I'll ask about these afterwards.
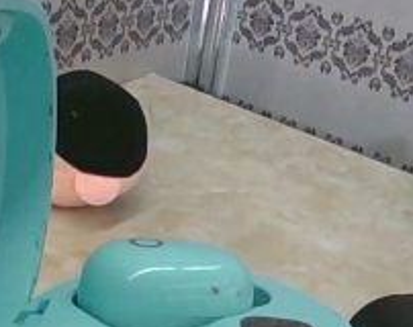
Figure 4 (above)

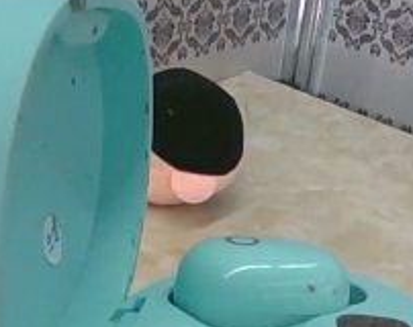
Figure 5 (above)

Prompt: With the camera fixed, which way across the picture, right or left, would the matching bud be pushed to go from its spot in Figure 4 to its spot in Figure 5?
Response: Right

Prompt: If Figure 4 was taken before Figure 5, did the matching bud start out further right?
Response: No

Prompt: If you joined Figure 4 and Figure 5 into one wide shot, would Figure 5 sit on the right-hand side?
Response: No

